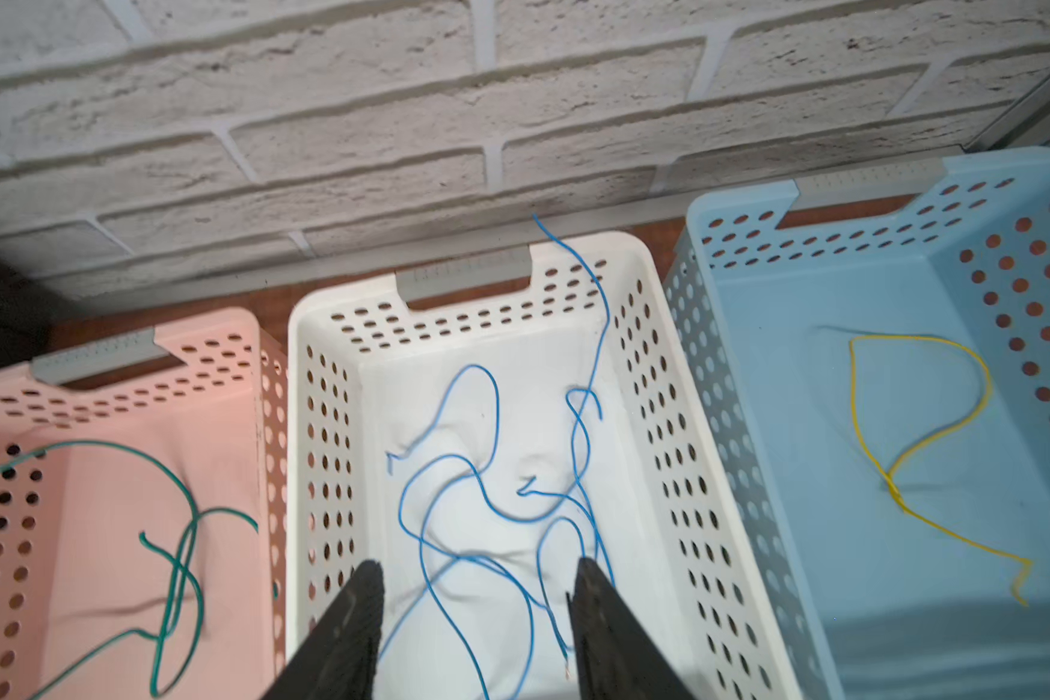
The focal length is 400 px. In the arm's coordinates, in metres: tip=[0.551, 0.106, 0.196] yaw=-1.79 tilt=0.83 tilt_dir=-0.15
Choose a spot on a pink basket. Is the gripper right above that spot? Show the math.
Pink basket: at (40, 575)
Where the gripper would land: (501, 544)
Gap right in the image ≈ -0.303 m
Gap up in the image ≈ -0.020 m
Image right, in the arm's axes = (cos(yaw), sin(yaw)) = (cos(-1.79), sin(-1.79)) = (-0.217, -0.976)
Image up, in the arm's axes = (-sin(yaw), cos(yaw)) = (0.976, -0.217)
Move = gap right * image right + gap up * image up = -0.303 * (-0.217, -0.976) + (-0.020) * (0.976, -0.217) = (0.046, 0.300) m
Target = tip + move = (0.551, 0.106) + (0.046, 0.300) = (0.597, 0.406) m
Distance to move = sqrt(0.046^2 + 0.300^2) = 0.304 m
Lined up (within 0.02 m)? 0.304 >= 0.02, so no
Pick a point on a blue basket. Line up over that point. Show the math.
Blue basket: at (910, 637)
Where the gripper would land: (501, 544)
Gap right in the image ≈ 0.231 m
Gap up in the image ≈ -0.043 m
Image right, in the arm's axes = (cos(yaw), sin(yaw)) = (cos(-1.79), sin(-1.79)) = (-0.217, -0.976)
Image up, in the arm's axes = (-sin(yaw), cos(yaw)) = (0.976, -0.217)
Move = gap right * image right + gap up * image up = 0.231 * (-0.217, -0.976) + (-0.043) * (0.976, -0.217) = (-0.092, -0.216) m
Target = tip + move = (0.551, 0.106) + (-0.092, -0.216) = (0.459, -0.110) m
Distance to move = sqrt((-0.092)^2 + (-0.216)^2) = 0.235 m
Lined up to begin with (within 0.02 m)? 0.235 >= 0.02, so no
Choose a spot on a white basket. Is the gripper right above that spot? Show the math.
White basket: at (377, 356)
Where the gripper would land: (501, 544)
Gap right in the image ≈ -0.087 m
Gap up in the image ≈ 0.115 m
Image right, in the arm's axes = (cos(yaw), sin(yaw)) = (cos(-1.79), sin(-1.79)) = (-0.217, -0.976)
Image up, in the arm's axes = (-sin(yaw), cos(yaw)) = (0.976, -0.217)
Move = gap right * image right + gap up * image up = -0.087 * (-0.217, -0.976) + 0.115 * (0.976, -0.217) = (0.131, 0.060) m
Target = tip + move = (0.551, 0.106) + (0.131, 0.060) = (0.682, 0.166) m
Distance to move = sqrt(0.131^2 + 0.060^2) = 0.144 m
Lined up (within 0.02 m)? 0.144 >= 0.02, so no
